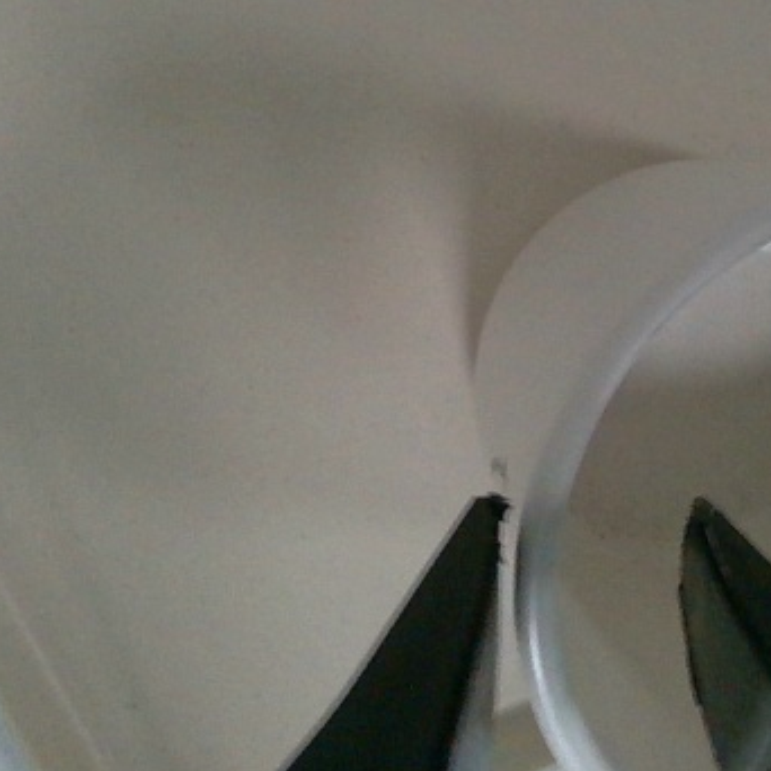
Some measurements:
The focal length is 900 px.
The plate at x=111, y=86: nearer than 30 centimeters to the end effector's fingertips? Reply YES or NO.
YES
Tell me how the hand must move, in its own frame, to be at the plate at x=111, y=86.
left by 7.9 centimeters; up by 2.1 centimeters; forward by 8.4 centimeters
